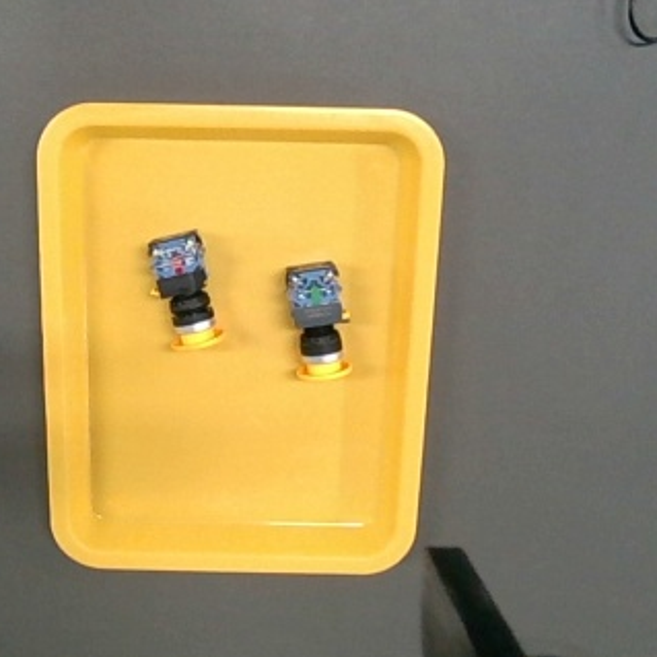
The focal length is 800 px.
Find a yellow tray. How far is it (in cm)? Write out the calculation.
Position in the image: (190, 458)
Endpoints: (231, 568), (241, 107)
Span in the image = sqrt((241 - 231)^2 + (568 - 107)^2) = 461 px
Real span: about 33.2 cm
Depth = focal length * real span / span in the image = 800 * 33.2 / 461 = 57.6 cm
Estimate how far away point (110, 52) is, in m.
0.53
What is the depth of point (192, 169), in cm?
54.4
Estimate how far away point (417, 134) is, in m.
0.51
